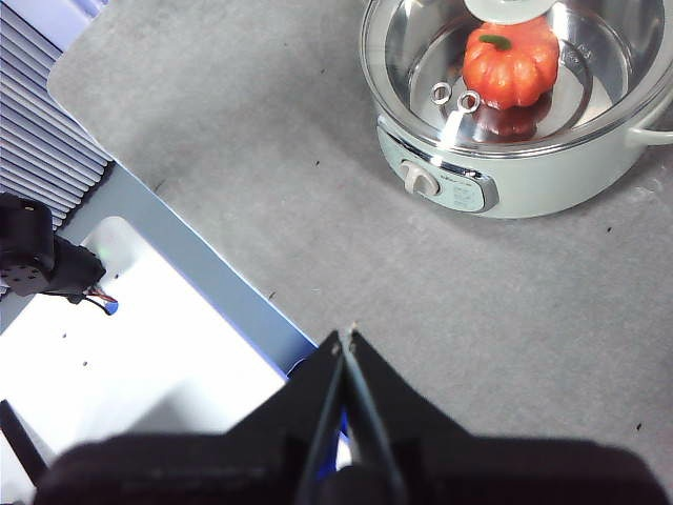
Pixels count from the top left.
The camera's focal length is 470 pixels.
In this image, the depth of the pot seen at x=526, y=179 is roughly 14.0 in.
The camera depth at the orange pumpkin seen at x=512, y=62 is 15.1 in.
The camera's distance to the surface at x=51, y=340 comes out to 22.2 in.
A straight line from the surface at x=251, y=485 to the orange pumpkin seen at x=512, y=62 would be 15.9 in long.
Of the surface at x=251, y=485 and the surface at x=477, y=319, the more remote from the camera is the surface at x=477, y=319.
